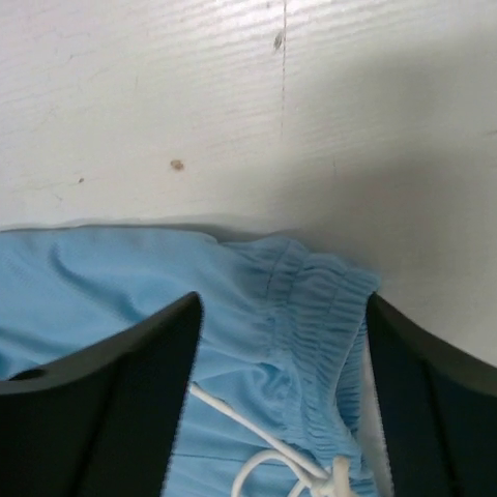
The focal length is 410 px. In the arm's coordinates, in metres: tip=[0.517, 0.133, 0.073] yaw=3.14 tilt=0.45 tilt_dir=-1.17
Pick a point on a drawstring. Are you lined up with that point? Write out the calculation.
Drawstring: pixel (302, 466)
Spot straight below the gripper: (303, 248)
Gap right in the image ≈ 0.002 m
Gap up in the image ≈ -0.147 m
Image right, in the arm's axes = (cos(yaw), sin(yaw)) = (cos(3.14), sin(3.14)) = (-1.000, 0.002)
Image up, in the arm's axes = (-sin(yaw), cos(yaw)) = (-0.002, -1.000)
Move = gap right × image right + gap up × image up = 0.002 × (-1.000, 0.002) + (-0.147) × (-0.002, -1.000) = (-0.002, 0.147) m
Goal = tip + move = (0.517, 0.133) + (-0.002, 0.147) = (0.515, 0.280) m
Distance to move = √((-0.002)² + 0.147²) = 0.147 m
Lined up (within 0.02 m)? 0.147 ≥ 0.02, so no
